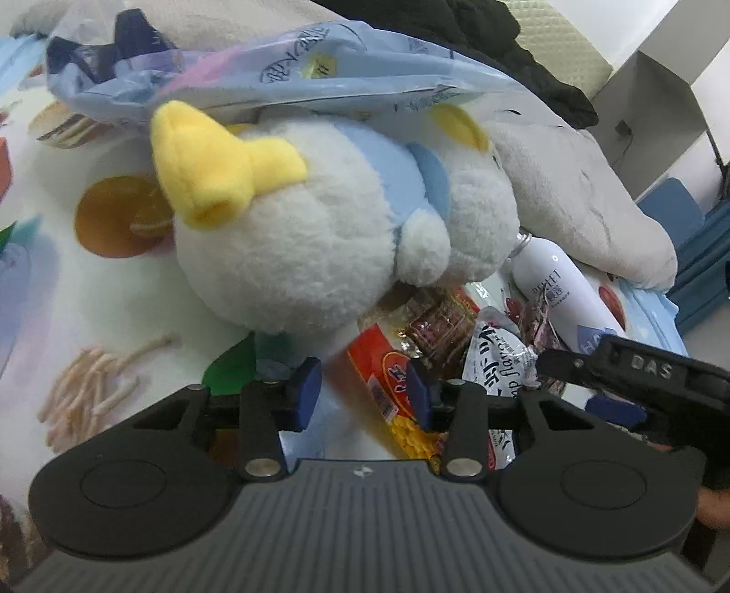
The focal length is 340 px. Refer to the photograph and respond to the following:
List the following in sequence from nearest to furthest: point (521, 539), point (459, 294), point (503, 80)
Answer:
point (521, 539), point (503, 80), point (459, 294)

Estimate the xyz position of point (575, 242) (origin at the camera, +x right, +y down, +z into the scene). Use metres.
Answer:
(0.273, -0.057, 0.384)

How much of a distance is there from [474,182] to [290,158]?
0.110 m

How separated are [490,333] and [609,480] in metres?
0.171

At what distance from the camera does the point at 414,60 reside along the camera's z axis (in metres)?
0.141

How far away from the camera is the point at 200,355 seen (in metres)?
0.147

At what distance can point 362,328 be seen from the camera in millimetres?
202

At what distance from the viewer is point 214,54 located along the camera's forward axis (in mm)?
113

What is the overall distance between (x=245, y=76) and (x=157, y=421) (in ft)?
0.415

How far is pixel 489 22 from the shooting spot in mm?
452

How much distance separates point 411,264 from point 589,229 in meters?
0.387

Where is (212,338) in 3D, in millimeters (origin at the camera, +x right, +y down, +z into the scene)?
(-75, 26, 155)

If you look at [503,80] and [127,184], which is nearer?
[503,80]

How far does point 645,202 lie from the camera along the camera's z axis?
1.406m

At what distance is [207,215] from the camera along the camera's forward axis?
0.087 metres

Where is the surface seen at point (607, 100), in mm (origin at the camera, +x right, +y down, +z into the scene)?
(1412, -1088, 1397)

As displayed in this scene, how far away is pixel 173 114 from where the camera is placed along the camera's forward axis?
3.01 inches

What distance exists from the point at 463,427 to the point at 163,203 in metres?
0.199

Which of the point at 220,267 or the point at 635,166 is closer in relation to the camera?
the point at 220,267

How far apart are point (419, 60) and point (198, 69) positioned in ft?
0.339

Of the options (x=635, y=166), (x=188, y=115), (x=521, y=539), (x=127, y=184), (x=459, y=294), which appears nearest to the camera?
(x=521, y=539)

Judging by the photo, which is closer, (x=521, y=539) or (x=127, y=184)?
(x=521, y=539)

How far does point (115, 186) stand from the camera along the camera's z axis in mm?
167
